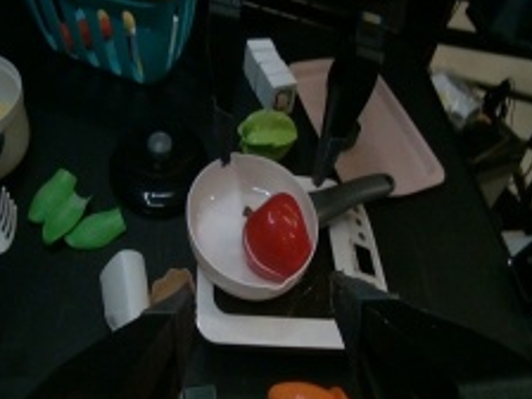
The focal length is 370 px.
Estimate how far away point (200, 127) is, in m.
0.461
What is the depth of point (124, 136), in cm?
41.5
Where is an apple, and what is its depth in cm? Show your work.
Position in the image: (276, 233)
Edges: (245, 249), (308, 228)
Size in the image = √((308 - 245)² + (249 - 228)²) = 66 px
Real size ≈ 5.3 cm
Distance from the camera = focal length · real size / size in the image = 370 · 5.3 / 66 = 29.7 cm
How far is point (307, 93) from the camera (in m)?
0.530
